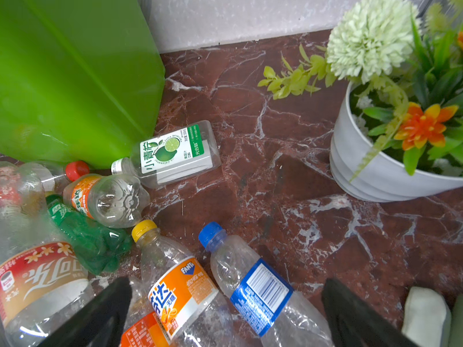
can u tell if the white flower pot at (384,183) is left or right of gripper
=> right
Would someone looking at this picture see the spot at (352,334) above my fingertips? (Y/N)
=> N
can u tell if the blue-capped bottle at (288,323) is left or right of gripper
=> right
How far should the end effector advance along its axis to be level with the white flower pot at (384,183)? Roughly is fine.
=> around 4 in
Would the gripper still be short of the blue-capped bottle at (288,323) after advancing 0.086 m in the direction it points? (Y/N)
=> N
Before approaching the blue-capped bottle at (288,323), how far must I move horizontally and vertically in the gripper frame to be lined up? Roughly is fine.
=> right by 2 in, then down by 4 in
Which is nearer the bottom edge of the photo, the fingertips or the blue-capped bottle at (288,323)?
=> the blue-capped bottle at (288,323)
